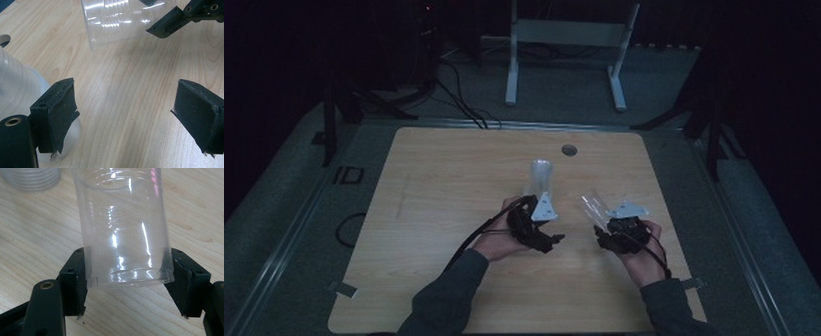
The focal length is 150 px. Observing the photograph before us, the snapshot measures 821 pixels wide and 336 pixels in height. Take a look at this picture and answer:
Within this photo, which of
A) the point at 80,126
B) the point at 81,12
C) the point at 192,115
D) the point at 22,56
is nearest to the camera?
the point at 192,115

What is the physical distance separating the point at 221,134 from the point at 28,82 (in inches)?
4.66

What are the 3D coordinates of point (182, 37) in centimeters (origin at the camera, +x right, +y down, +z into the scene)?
(11.5, -7.6, 24.7)

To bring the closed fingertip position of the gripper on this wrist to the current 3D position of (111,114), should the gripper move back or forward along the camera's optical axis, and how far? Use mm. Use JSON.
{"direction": "forward", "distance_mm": 81}

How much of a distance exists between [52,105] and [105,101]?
0.448 ft

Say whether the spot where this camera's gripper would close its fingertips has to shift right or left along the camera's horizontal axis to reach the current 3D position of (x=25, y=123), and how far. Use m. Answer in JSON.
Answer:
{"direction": "left", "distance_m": 0.047}

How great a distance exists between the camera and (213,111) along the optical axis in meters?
0.071

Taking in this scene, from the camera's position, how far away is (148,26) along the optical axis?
0.573 feet

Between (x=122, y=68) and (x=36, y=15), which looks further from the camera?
(x=36, y=15)

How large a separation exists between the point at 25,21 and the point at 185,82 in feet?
1.208

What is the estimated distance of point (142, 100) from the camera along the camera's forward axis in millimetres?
198

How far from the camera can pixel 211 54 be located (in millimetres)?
221

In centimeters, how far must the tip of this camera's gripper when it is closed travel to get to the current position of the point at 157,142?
9.1

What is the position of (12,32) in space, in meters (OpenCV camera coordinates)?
(-0.215, -0.111, 0.322)

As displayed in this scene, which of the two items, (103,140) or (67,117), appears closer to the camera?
(67,117)

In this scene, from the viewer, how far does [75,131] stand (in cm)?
17.4

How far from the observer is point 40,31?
12.15 inches

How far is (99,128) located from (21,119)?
0.421 ft

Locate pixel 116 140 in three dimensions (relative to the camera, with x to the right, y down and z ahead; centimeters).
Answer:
(0.5, 6.6, 17.6)

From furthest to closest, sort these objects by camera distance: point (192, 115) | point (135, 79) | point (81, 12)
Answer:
point (81, 12), point (135, 79), point (192, 115)

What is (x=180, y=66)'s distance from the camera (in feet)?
0.715

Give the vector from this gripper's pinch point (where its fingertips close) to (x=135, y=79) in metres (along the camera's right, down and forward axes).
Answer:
(0.024, -0.013, 0.104)

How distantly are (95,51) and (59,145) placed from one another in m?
0.201

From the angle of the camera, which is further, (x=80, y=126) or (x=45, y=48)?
(x=45, y=48)

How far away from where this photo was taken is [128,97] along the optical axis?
20.3 cm

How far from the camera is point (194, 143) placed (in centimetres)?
16.3

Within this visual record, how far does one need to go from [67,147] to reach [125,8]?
170mm
